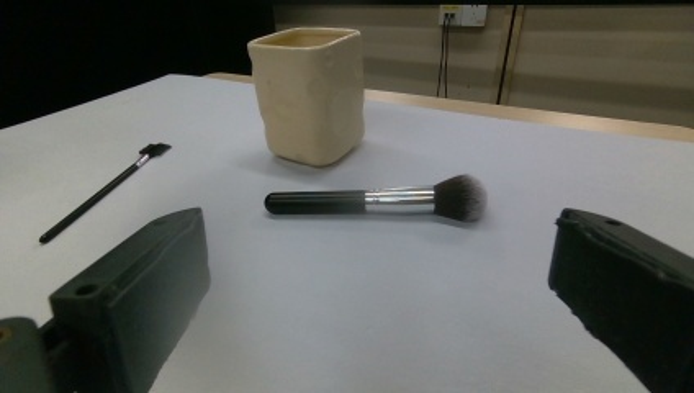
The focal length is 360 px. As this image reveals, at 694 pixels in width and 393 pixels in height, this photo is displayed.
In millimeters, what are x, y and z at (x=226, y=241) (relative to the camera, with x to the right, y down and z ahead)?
(-86, 32, 256)

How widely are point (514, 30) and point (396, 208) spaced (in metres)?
1.319

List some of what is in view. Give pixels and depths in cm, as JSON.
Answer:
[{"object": "thick brush", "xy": [377, 198], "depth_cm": 26.3}]

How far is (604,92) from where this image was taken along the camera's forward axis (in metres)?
1.247

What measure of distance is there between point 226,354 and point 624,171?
33.3 cm

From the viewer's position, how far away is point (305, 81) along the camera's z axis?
28.1cm

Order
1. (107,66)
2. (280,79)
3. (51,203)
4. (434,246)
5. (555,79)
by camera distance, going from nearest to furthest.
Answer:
(434,246)
(280,79)
(51,203)
(107,66)
(555,79)

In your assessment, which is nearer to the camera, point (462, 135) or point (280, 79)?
point (280, 79)

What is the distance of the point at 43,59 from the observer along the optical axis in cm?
84.6

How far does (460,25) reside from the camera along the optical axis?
134.4 centimetres

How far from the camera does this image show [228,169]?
343mm

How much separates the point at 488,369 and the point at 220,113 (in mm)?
430

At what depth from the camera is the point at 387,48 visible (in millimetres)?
1527

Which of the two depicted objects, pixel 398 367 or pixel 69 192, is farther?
pixel 69 192

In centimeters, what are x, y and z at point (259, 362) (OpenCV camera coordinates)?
(-4.3, 8.3, 17.7)

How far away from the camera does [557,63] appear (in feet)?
4.189

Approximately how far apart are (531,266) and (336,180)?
0.165 m

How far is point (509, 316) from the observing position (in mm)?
189
